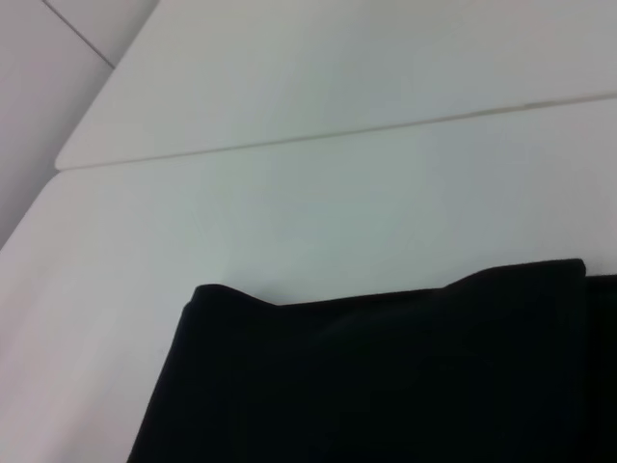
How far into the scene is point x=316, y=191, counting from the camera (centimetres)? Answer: 40.5 cm
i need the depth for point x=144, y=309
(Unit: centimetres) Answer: 44.2 cm
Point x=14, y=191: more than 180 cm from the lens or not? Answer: no
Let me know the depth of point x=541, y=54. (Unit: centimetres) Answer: 35.8 cm
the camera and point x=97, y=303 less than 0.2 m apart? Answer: no
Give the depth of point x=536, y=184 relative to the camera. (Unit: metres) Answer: 0.306 m
